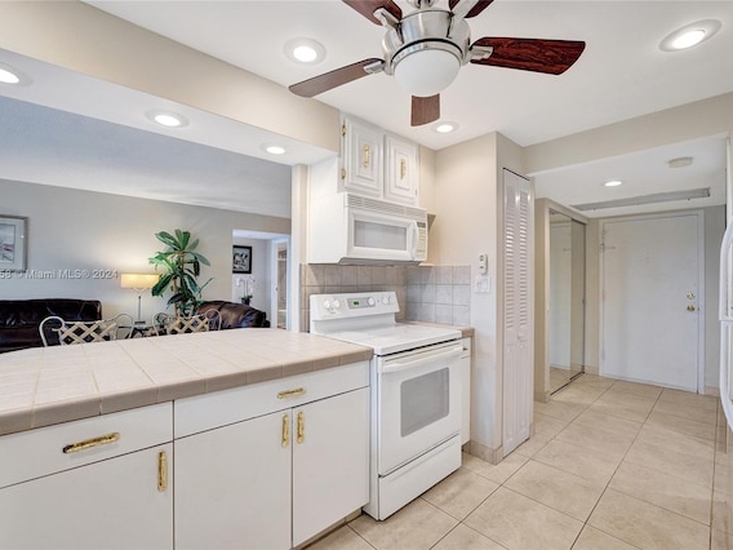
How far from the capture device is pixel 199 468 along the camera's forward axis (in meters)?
1.21

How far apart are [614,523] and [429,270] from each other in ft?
5.93

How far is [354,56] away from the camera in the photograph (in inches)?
62.0

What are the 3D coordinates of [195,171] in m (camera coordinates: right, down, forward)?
(-1.90, -1.15, 3.84)

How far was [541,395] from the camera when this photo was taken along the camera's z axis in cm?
346

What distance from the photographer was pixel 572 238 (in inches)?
174

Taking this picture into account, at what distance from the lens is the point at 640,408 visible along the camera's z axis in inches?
130

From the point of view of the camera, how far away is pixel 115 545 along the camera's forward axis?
106 cm

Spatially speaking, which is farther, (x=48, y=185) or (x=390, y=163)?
(x=48, y=185)

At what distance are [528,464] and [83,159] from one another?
482 centimetres

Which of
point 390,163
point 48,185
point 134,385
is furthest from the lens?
point 48,185

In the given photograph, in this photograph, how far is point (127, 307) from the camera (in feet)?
16.8

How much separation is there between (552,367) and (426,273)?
2.92 metres

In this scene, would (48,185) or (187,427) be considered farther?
(48,185)

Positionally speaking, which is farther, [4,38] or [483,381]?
[483,381]

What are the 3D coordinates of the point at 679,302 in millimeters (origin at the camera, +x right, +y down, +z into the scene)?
(3478, 306, 3879)

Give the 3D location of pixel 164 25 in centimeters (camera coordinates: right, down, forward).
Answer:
(-81, -100, 139)

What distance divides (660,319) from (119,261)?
7.09 metres

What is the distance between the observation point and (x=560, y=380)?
13.5 feet

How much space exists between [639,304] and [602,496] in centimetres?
299

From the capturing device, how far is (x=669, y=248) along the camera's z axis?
3.95 m

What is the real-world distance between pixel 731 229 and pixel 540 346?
2353 millimetres

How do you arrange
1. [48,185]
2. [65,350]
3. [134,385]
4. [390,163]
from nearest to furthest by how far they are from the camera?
[134,385] → [65,350] → [390,163] → [48,185]
